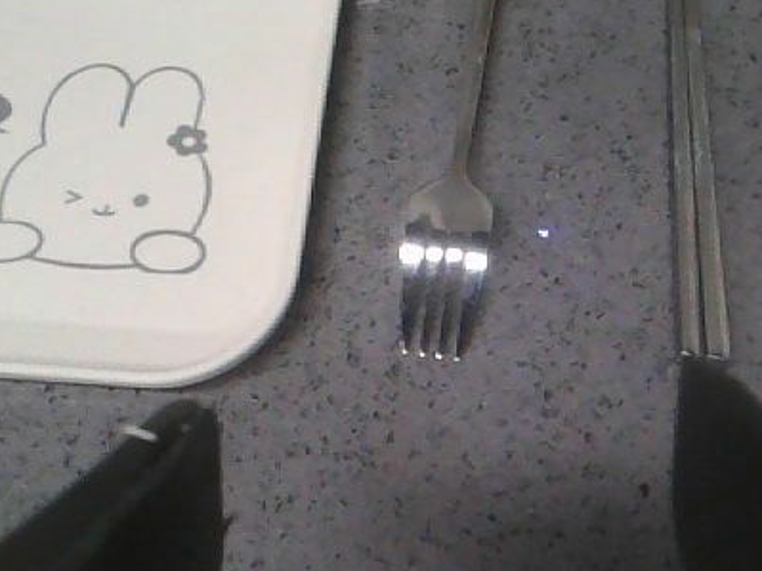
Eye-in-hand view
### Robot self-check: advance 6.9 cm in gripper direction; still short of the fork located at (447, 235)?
Yes.

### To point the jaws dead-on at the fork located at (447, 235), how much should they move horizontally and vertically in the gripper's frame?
0.1 cm left, 3.3 cm down.

